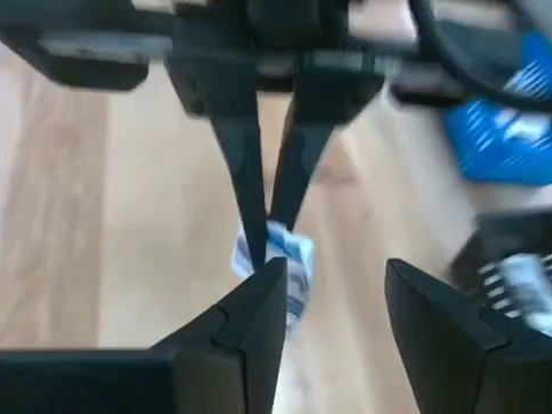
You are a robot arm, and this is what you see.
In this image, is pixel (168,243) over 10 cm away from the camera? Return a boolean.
True
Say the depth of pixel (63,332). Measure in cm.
18.0 cm
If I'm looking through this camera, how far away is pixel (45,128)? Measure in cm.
23.4 cm
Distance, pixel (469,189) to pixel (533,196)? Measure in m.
0.066 m
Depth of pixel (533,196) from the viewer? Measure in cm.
30.7 cm
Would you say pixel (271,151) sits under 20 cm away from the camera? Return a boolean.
False
